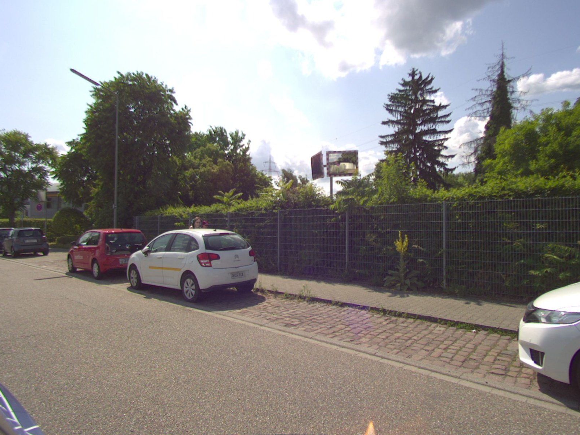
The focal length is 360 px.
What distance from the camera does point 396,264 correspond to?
9.03m

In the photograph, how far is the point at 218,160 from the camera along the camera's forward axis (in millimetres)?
27866

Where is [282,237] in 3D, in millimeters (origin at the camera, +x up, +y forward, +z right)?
(-599, 11336, -234)

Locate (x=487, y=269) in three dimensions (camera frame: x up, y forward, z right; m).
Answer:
(-1.08, 7.79, 4.24)

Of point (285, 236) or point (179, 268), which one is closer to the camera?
point (179, 268)

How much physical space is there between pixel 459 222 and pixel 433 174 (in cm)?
3526

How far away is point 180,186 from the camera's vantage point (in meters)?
24.2

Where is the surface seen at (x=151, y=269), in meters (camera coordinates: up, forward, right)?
(-1.19, 8.55, -3.27)

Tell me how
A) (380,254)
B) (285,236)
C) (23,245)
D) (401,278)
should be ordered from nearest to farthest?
(401,278) < (380,254) < (285,236) < (23,245)

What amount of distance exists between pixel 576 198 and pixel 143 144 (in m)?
21.2

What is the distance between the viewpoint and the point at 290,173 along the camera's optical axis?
68223 millimetres

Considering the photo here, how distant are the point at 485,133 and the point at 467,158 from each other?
2.63 meters

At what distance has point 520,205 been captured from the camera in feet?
24.4

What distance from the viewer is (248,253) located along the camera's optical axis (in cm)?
818

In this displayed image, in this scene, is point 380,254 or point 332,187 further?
point 332,187

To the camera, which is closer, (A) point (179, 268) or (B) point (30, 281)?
(A) point (179, 268)

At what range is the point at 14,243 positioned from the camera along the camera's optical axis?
63.0 feet

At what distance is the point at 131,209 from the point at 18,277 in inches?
506

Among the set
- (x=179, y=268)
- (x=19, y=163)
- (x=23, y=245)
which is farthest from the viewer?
(x=19, y=163)

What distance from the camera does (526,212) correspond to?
7315 mm

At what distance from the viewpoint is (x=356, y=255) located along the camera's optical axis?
951cm

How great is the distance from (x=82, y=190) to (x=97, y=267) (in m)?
22.7

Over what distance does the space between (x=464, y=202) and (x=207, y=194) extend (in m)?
19.5
